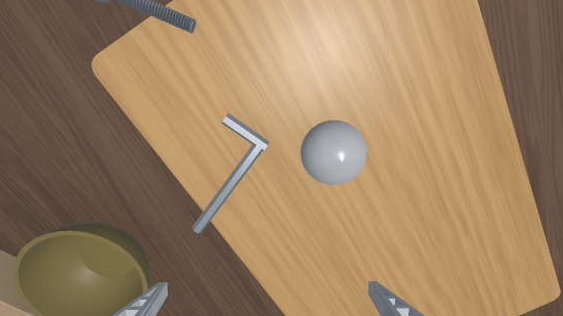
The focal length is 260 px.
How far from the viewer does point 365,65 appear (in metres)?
0.168

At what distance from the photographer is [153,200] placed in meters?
0.184

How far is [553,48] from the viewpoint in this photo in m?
0.175

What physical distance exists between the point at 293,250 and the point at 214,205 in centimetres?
7.4

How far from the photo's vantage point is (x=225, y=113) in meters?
0.169

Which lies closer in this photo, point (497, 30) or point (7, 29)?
point (7, 29)

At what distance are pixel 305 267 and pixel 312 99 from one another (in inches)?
5.27

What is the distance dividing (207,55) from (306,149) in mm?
83

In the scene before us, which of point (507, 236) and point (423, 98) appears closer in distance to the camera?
point (423, 98)

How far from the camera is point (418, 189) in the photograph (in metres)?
0.199

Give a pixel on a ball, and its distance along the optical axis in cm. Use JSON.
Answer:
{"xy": [334, 152], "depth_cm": 14.3}

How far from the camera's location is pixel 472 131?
0.616ft

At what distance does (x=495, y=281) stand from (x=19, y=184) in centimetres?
38.2

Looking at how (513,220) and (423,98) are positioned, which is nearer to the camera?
(423,98)

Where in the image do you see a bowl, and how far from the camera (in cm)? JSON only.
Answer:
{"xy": [81, 274], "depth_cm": 19.0}

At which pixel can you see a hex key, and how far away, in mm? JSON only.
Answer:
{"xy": [236, 173], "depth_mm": 175}

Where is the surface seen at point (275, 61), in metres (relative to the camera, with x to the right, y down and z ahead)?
(-0.004, -0.060, 0.162)

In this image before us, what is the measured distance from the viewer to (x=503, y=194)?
0.206m

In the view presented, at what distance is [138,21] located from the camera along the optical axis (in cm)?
14.9

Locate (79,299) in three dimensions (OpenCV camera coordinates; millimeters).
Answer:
(-148, 103, 184)
